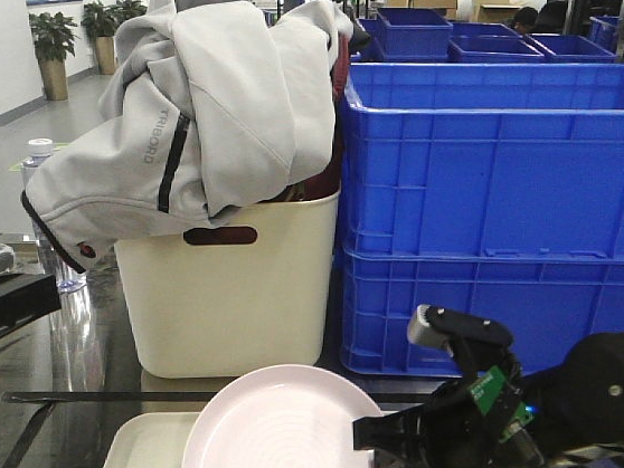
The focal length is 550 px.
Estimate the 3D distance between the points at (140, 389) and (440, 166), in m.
0.426
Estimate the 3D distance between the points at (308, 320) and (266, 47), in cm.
29.7
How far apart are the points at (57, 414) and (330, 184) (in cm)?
39.9
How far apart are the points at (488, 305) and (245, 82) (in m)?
0.372
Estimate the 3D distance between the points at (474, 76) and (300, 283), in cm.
44.3
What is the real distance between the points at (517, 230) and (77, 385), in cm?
53.9
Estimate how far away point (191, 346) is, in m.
0.635
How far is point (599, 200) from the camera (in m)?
0.570
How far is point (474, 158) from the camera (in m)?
0.557
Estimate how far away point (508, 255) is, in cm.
59.6
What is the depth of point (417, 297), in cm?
62.0
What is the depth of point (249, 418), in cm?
49.2
